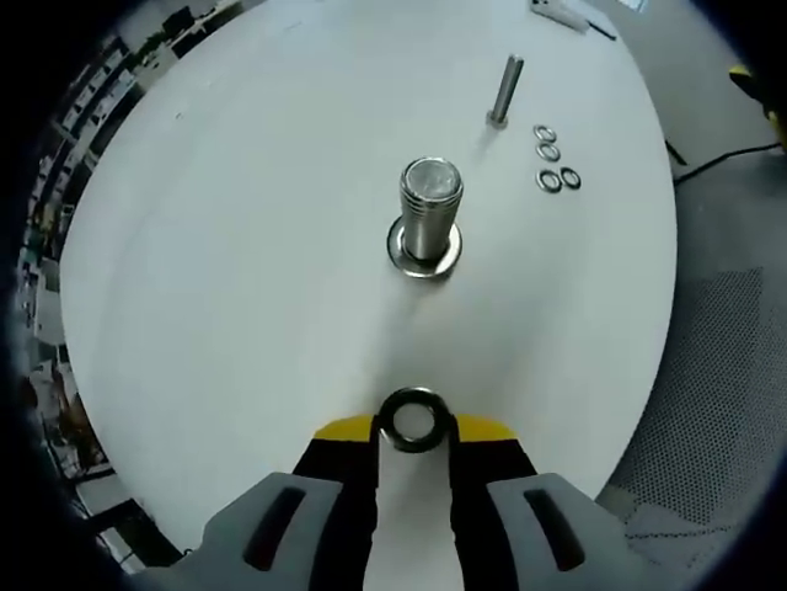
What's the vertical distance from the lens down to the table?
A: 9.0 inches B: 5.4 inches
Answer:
B
